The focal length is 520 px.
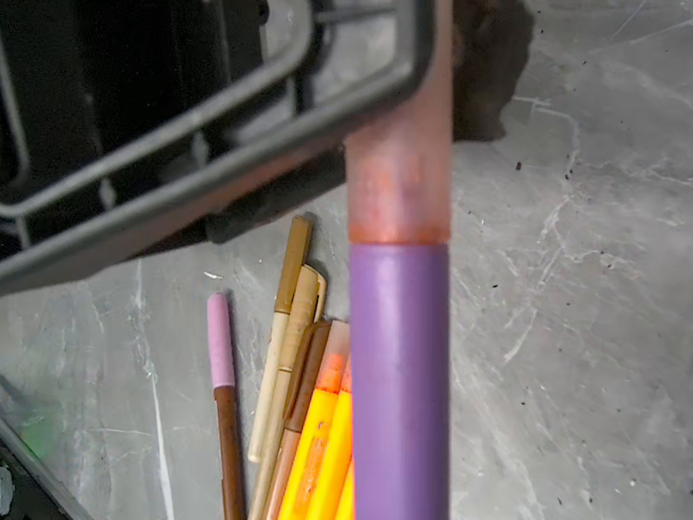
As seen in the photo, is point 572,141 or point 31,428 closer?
point 572,141

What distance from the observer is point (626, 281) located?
0.216 m

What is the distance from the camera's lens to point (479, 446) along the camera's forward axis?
0.228m

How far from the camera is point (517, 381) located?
0.228 m

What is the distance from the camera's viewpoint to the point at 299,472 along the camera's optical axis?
0.261 meters

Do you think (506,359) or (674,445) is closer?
(674,445)

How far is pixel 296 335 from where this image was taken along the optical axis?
29.2cm

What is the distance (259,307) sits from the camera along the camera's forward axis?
330 millimetres

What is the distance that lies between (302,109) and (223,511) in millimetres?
288

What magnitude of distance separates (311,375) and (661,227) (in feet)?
0.596

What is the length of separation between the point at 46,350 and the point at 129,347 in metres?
0.104

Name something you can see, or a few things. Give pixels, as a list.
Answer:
- purple pen (399, 405)

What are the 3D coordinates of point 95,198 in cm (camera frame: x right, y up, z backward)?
(-3.3, 0.7, -7.4)

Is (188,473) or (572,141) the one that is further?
(188,473)

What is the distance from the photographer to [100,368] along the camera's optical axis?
399 mm

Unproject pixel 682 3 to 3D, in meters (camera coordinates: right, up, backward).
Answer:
(0.161, 0.114, -0.242)

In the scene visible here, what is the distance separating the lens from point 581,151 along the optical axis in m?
0.247

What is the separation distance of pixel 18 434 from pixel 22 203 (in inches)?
17.09
